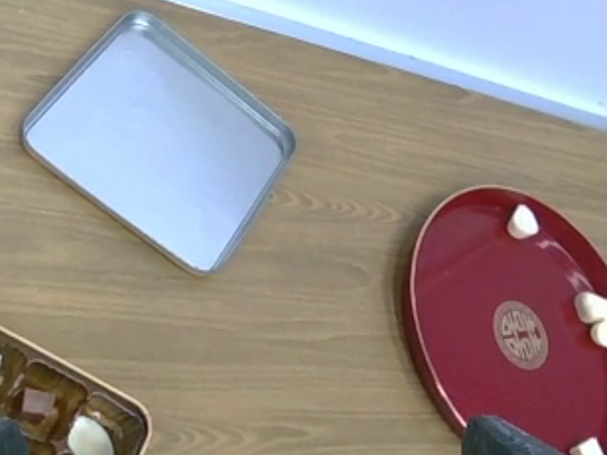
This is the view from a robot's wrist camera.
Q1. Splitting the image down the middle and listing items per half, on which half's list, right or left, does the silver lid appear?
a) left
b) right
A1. a

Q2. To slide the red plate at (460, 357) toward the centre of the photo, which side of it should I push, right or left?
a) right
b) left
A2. a

